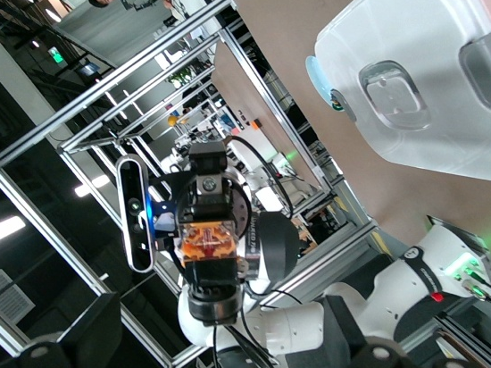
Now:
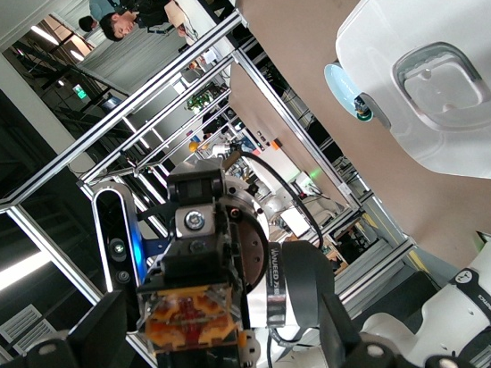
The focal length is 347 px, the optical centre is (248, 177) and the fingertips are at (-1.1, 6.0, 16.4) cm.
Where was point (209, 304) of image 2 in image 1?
[221, 233]
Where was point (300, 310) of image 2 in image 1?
[270, 266]
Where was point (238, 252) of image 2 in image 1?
[233, 209]
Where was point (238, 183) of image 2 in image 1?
[229, 161]
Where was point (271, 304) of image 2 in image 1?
[248, 260]
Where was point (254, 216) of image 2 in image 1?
[241, 187]
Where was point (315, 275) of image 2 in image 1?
[285, 239]
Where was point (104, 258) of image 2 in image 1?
[124, 213]
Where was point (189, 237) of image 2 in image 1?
[206, 194]
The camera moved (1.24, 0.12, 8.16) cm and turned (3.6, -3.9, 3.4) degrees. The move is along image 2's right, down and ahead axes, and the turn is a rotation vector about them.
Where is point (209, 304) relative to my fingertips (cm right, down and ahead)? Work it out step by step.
Match in image 1: (221, 233)
Lens distortion: small
With the camera's turn undone = (221, 233) rotated by (-3.6, 3.9, -3.4) degrees = (249, 256)
Disparity in y = 256 - 304 = -48 px
Pixels from centre = 256 - 177 = 79 px
Depth = (focal length × move down - pixels from centre × move ahead) / disparity = (347 × 0.12 - 79 × 8.16) / (-48) = (41.64 - 644.64) / (-48) = -603 / (-48) = 12.6 cm
Right of the camera = (x - centre x) × depth / focal length = (209 - 248) × 12.6 / 347 = -1.4 cm
Down from the camera = (y - centre y) × depth / focal length = (304 - 177) × 12.6 / 347 = 4.6 cm
From the fingertips = (right, down, depth) - fingertips = (-1.4, 4.6, 12.6) - (-1.1, 6.0, 16.4) = (-0.3, -1.4, -3.8) cm
Is that point where the fingertips would close? maybe
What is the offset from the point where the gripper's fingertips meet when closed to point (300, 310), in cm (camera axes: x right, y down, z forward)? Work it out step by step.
Match in image 1: (270, 266)
Lens distortion: small
With the camera's turn undone = (270, 266) rotated by (-3.6, 3.9, -3.4) degrees = (301, 288)
Disparity in y = 288 - 310 = -22 px
Pixels from centre = 288 - 177 = 111 px
Depth = (focal length × move down - pixels from centre × move ahead) / disparity = (347 × 0.12 - 111 × 8.16) / (-22) = (41.64 - 905.76) / (-22) = -864.12 / (-22) = 39.3 cm
Right of the camera = (x - centre x) × depth / focal length = (300 - 248) × 39.3 / 347 = 5.9 cm
Down from the camera = (y - centre y) × depth / focal length = (310 - 177) × 39.3 / 347 = 15.1 cm
From the fingertips = (right, down, depth) - fingertips = (5.9, 15.1, 39.3) - (-1.1, 6.0, 16.4) = (7.0, 9.1, 22.9) cm
Is that point where the fingertips would close? no
